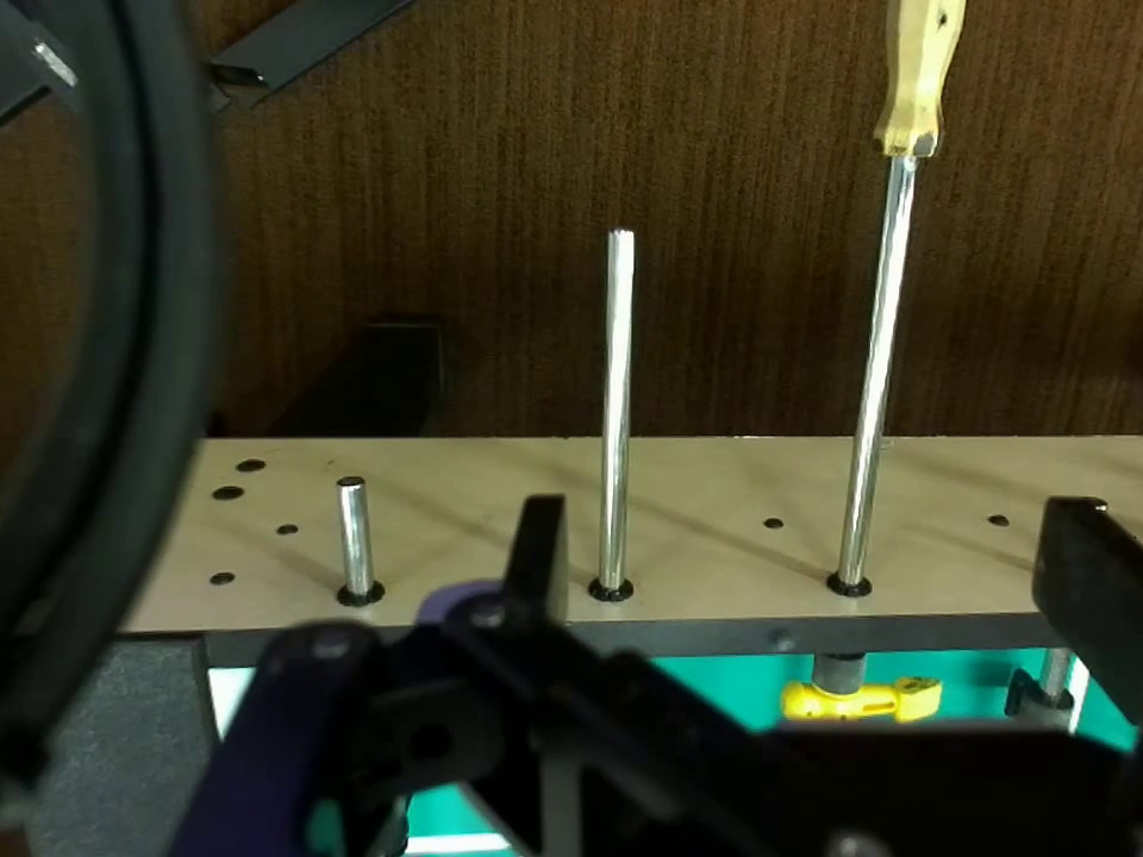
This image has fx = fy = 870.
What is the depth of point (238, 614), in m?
0.497
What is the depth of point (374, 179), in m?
1.221
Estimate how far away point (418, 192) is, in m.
1.231
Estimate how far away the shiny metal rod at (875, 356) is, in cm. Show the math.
True size ≈ 25.4 cm
Edges: (849, 594), (898, 157)
Size in the image = √((898 − 849)² + (594 − 157)²) = 440 px
Depth = focal length × true size ÷ size in the image = 870 × 25.4 ÷ 440 = 50.2 cm
